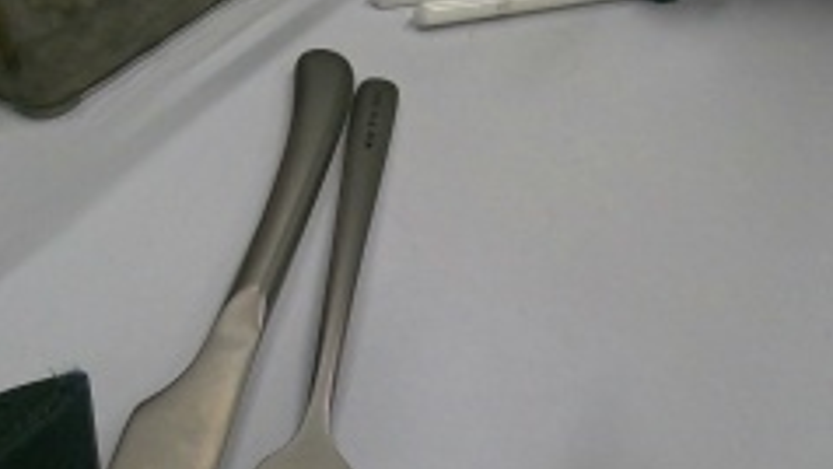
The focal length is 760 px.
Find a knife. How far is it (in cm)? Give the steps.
Location: (162, 467)
Endpoints: (152, 399), (228, 427)
Span in pixels = sqrt((228 - 152)^2 + (427 - 399)^2) = 81 px
Physical span: about 1.7 cm
Depth = focal length * physical span / span in pixels = 760 * 1.7 / 81 = 16.0 cm
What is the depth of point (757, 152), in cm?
24.4
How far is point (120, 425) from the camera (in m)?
0.159
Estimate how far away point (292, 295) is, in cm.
18.6
